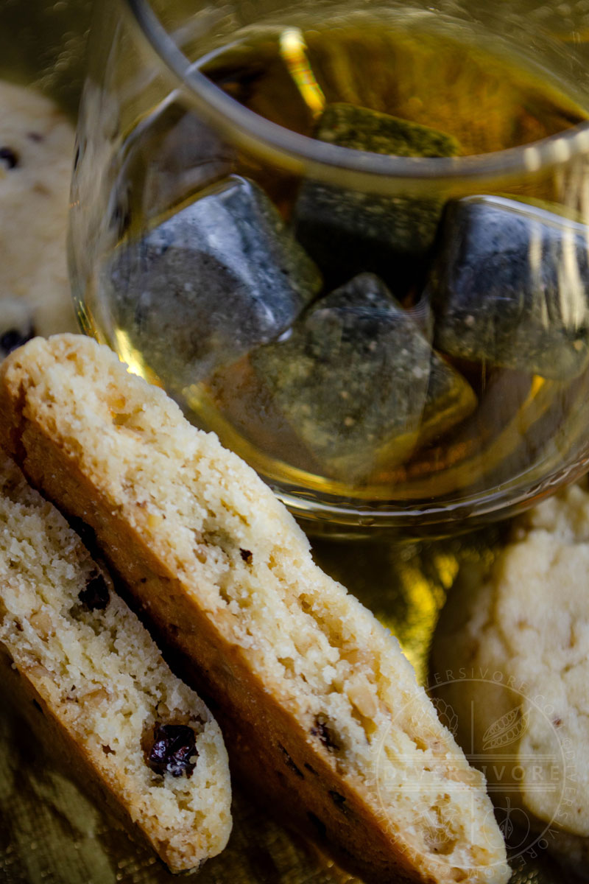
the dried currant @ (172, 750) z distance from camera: 15.4 cm
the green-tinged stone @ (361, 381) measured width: 2.1 cm
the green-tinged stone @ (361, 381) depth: 16.2 cm
